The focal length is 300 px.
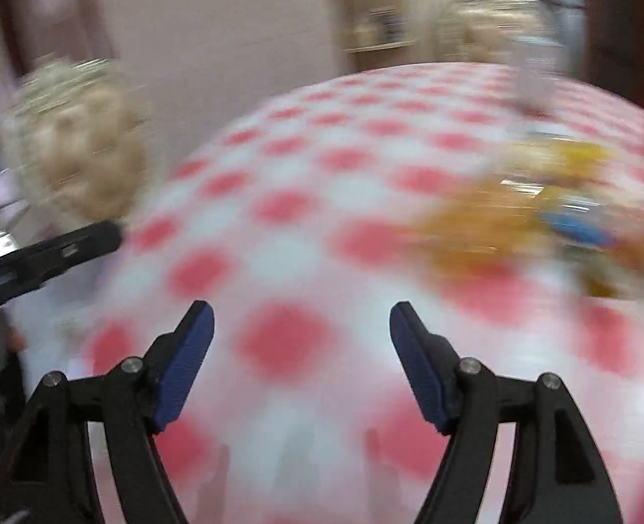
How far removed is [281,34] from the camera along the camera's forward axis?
2.699ft

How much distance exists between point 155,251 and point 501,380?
1.032 ft

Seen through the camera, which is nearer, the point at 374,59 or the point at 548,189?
the point at 548,189

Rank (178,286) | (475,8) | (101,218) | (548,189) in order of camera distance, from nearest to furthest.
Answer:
(548,189) < (178,286) < (101,218) < (475,8)

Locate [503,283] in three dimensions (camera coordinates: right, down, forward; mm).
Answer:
(135, 19, 196)

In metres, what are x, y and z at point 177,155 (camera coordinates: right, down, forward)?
(-0.660, -0.477, 1.203)

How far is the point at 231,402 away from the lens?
0.552 feet

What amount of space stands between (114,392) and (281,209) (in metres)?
0.256

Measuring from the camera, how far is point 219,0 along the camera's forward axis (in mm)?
722

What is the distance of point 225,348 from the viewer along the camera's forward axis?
19.7 centimetres

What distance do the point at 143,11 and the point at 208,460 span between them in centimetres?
138.1

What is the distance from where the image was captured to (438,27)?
3.214ft

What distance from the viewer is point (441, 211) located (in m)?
0.211

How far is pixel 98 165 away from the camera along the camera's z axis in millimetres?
574

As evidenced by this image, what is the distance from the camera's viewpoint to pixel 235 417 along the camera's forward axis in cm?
16.1

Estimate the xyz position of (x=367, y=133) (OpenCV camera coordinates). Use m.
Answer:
(0.067, -0.180, 0.401)

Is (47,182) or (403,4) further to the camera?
(403,4)

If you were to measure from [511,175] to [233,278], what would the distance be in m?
0.239

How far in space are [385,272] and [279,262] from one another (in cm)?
8.7

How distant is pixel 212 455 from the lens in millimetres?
144

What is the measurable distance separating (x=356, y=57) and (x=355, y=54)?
20mm

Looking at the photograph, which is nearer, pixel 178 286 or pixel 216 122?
pixel 178 286

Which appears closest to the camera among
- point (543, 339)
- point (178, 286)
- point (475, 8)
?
point (543, 339)
